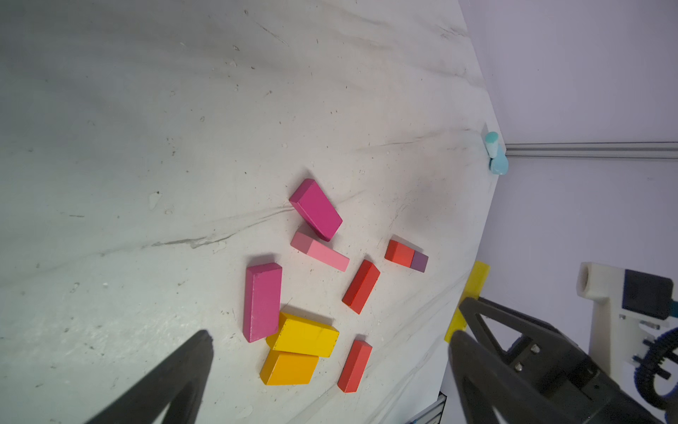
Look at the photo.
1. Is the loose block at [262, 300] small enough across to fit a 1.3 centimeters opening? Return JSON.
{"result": false}
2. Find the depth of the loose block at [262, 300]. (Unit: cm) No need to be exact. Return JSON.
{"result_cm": 21}
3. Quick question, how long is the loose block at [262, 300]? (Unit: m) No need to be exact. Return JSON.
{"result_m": 0.06}
